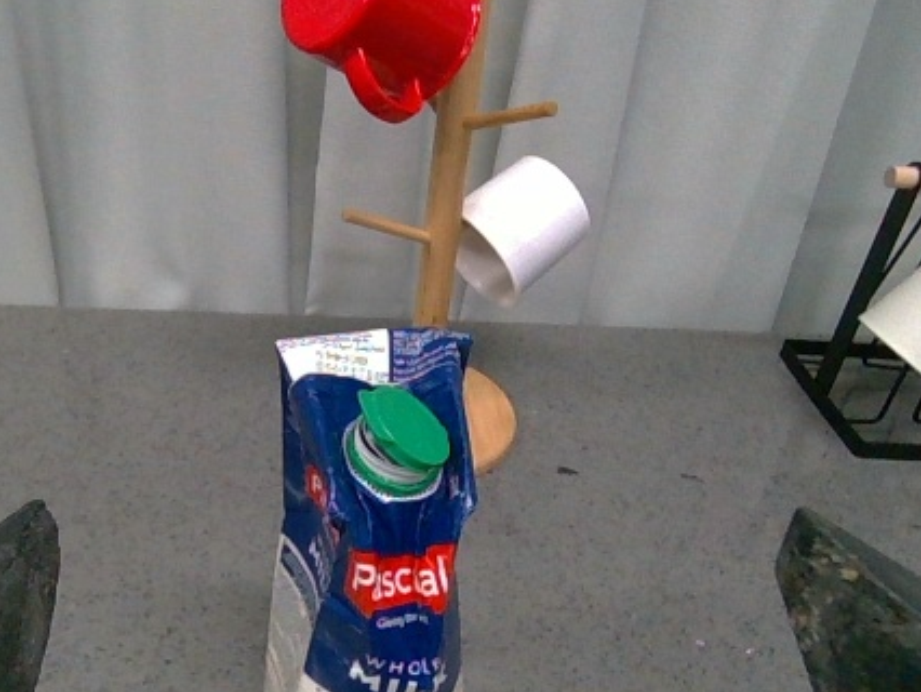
The Euclidean distance from the gripper fingertips to the cup located at (383, 7) is 33.3 centimeters.
